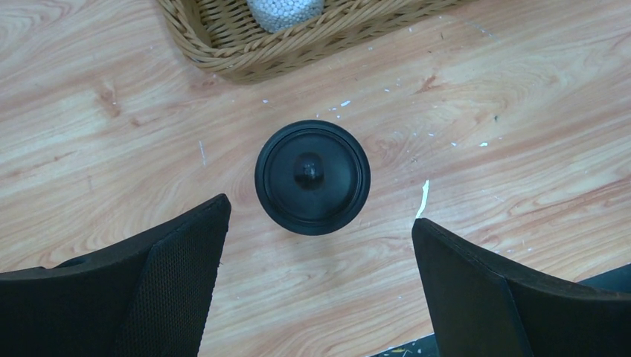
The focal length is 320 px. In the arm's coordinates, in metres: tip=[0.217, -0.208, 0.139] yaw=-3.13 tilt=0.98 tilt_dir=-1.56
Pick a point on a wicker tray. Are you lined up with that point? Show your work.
Wicker tray: at (219, 36)
Going straight down, the gripper lands at: (320, 221)
Gap right in the image ≈ -0.090 m
Gap up in the image ≈ 0.154 m
Image right, in the arm's axes = (cos(yaw), sin(yaw)) = (cos(-3.13), sin(-3.13)) = (-1.000, -0.012)
Image up, in the arm's axes = (-sin(yaw), cos(yaw)) = (0.012, -1.000)
Move = gap right × image right + gap up × image up = -0.090 × (-1.000, -0.012) + 0.154 × (0.012, -1.000) = (0.092, -0.153) m
New position = tip + move = (0.217, -0.208) + (0.092, -0.153) = (0.309, -0.361) m
Length of the move = √(0.092² + (-0.153)²) = 0.179 m
Lined up (within 0.02 m)? 0.179 ≥ 0.02, so no
